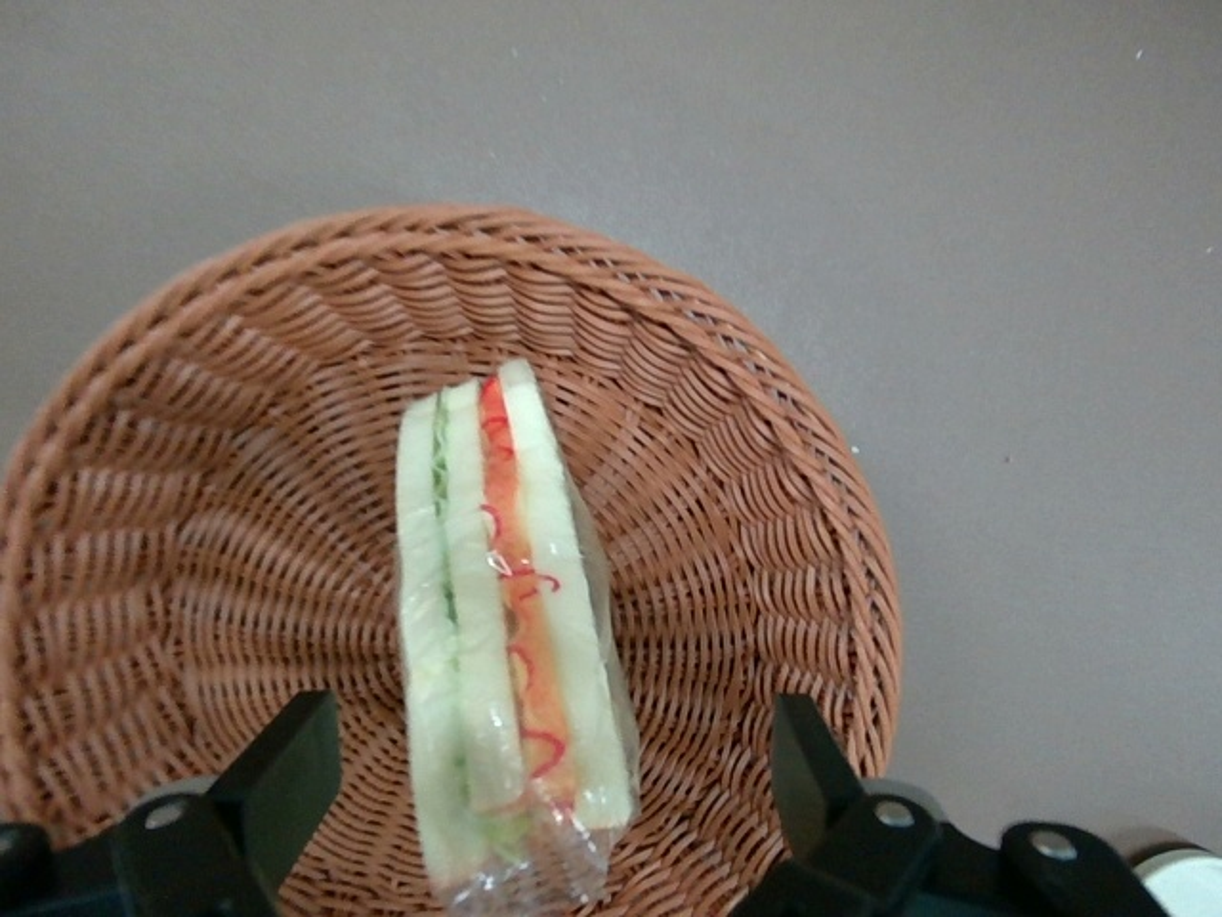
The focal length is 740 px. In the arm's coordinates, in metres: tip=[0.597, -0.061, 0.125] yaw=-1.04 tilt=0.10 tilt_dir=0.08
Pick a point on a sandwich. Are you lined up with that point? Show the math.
Sandwich: pixel (499, 650)
Spot straight below the gripper: (562, 689)
Offset right in the image ≈ -0.015 m
Offset up in the image ≈ 0.009 m
Image right, in the arm's axes = (cos(yaw), sin(yaw)) = (cos(-1.04), sin(-1.04)) = (0.506, -0.862)
Image up, in the arm's axes = (-sin(yaw), cos(yaw)) = (0.862, 0.506)
Move = offset right × image right + offset up × image up = -0.015 × (0.506, -0.862) + 0.009 × (0.862, 0.506) = (0.000, 0.017) m
Target = tip + move = (0.597, -0.061) + (0.000, 0.017) = (0.597, -0.044) m
Distance to move = √(0.000² + 0.017²) = 0.017 m
Lined up (within 0.02 m)? 0.017 < 0.02, so yes
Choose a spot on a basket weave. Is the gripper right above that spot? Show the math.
Basket weave: pixel (212, 516)
Spot straight below the gripper: (562, 689)
Offset right in the image ≈ -0.129 m
Offset up in the image ≈ 0.028 m
Image right, in the arm's axes = (cos(yaw), sin(yaw)) = (cos(-1.04), sin(-1.04)) = (0.506, -0.862)
Image up, in the arm's axes = (-sin(yaw), cos(yaw)) = (0.862, 0.506)
Move = offset right × image right + offset up × image up = -0.129 × (0.506, -0.862) + 0.028 × (0.862, 0.506) = (-0.041, 0.125) m
Target = tip + move = (0.597, -0.061) + (-0.041, 0.125) = (0.556, 0.064) m
Distance to move = √((-0.041)² + 0.125²) = 0.132 m
Lined up (within 0.02 m)? 0.132 ≥ 0.02, so no
